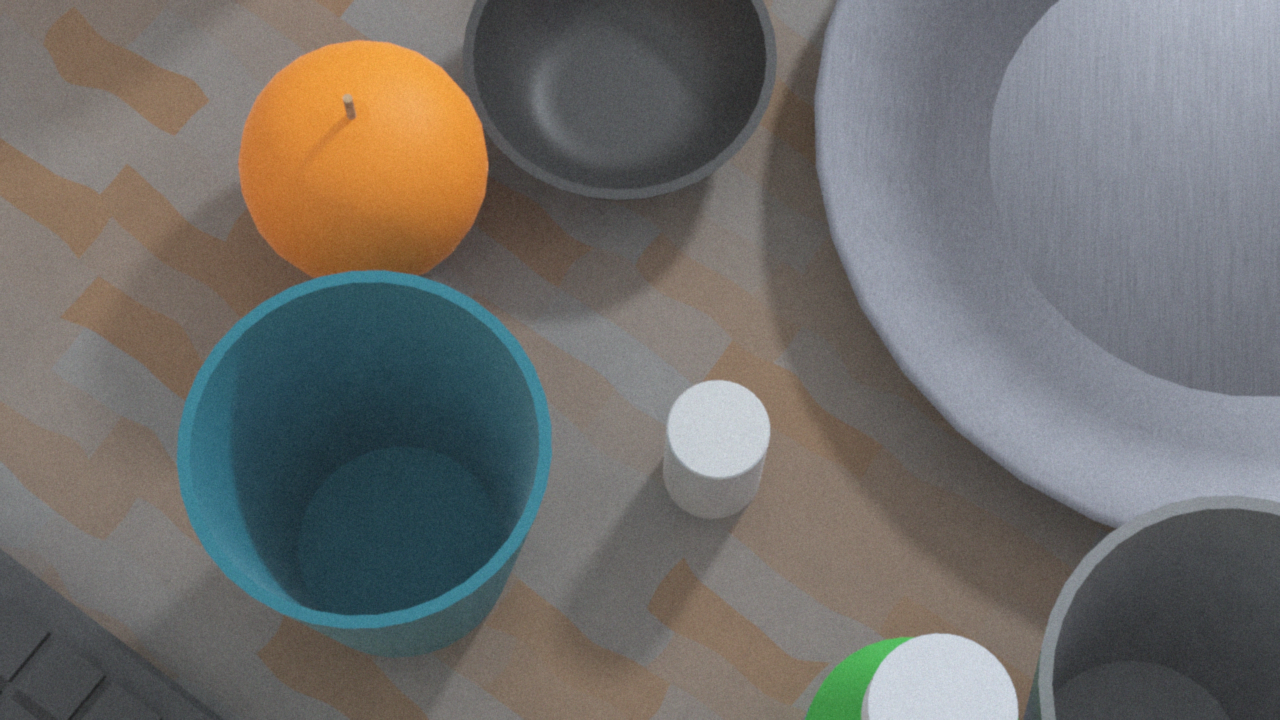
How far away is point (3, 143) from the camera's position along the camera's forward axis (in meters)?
0.64

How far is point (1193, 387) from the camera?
2.034ft

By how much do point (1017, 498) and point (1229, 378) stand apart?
0.07m

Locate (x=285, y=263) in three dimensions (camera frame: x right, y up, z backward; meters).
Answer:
(-0.101, 0.027, -0.633)

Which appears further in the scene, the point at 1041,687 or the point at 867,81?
the point at 867,81

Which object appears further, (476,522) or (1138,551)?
(476,522)

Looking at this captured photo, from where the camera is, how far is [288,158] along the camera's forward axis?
581 mm

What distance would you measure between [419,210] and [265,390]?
68mm

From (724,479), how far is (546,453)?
0.07m

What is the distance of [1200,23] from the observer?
2.158 feet

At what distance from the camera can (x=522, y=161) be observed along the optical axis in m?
0.61

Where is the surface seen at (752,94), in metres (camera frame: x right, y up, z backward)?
(0.032, 0.075, -0.628)

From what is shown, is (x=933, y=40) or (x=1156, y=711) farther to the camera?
(x=933, y=40)

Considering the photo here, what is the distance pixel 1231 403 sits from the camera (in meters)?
0.62

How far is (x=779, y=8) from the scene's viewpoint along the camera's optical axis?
0.66m

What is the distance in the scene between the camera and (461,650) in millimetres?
597

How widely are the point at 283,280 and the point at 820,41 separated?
0.566ft
